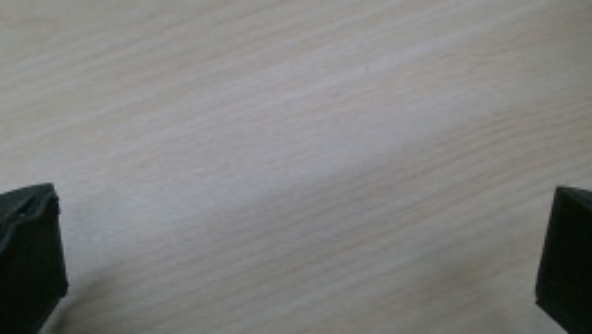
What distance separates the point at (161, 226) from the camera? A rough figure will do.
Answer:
0.11 m.
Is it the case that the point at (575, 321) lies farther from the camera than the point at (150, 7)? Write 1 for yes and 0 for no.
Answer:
0
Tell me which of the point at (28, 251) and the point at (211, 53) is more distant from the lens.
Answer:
The point at (211, 53).
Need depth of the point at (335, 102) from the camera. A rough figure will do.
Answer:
0.13 m.
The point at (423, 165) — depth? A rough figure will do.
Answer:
0.12 m.
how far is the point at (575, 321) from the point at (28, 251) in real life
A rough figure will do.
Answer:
0.09 m.
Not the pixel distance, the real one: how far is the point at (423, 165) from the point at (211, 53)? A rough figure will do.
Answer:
0.06 m.
